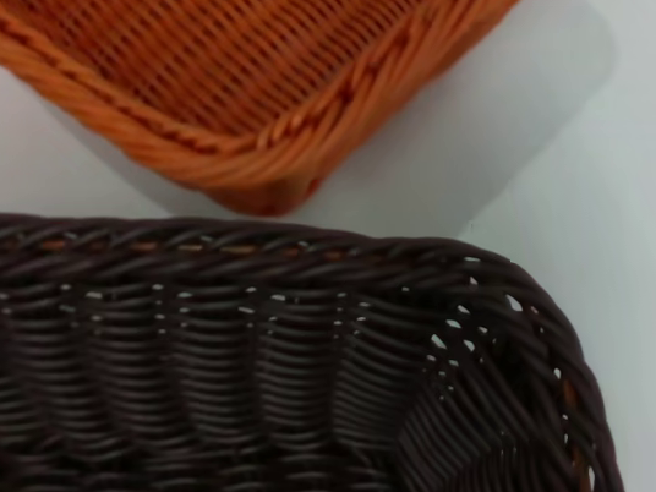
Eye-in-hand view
Which is further into the scene, point (383, 437) or point (555, 260)?
Answer: Point (555, 260)
Is the orange basket @ (219, 59) or is the brown basket @ (268, 391) the farther one from the camera?
Answer: The orange basket
I need to know: is point (266, 56) over 15 centimeters from the camera? Return a boolean.
Answer: True
Can you see whether point (359, 457) or point (370, 176) is farther from the camera?
Answer: Point (370, 176)
